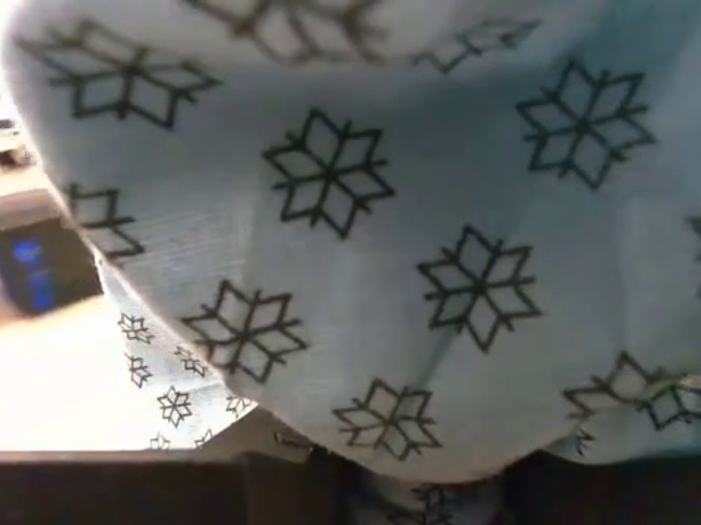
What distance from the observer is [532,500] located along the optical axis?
0.076m

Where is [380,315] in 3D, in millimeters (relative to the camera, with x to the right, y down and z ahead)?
(3, 6, 54)

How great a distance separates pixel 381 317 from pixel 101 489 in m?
0.030

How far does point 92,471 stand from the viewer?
36 mm

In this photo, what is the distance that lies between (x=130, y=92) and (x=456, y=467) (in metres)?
0.055

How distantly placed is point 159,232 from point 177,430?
61 millimetres

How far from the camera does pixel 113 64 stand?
48 millimetres

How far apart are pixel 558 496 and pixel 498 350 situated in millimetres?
32

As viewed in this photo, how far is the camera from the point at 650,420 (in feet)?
0.161

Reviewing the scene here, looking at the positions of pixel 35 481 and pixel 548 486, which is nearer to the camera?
pixel 35 481

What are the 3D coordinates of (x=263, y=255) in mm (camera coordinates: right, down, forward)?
(-10, -1, 54)

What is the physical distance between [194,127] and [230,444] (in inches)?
1.48

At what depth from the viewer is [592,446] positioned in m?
0.051

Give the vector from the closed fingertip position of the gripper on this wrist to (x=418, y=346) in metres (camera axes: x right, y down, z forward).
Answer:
(-0.009, -0.010, -0.055)

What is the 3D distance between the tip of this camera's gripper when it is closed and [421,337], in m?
0.057

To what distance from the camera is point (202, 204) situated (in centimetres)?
5.4

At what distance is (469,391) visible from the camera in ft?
0.176

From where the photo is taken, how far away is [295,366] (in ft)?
0.184

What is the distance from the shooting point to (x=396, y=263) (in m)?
0.053

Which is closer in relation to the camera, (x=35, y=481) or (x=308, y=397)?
(x=35, y=481)

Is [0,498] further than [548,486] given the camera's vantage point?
No

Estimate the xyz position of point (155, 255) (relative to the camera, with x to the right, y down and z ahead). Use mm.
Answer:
(-22, -1, 55)
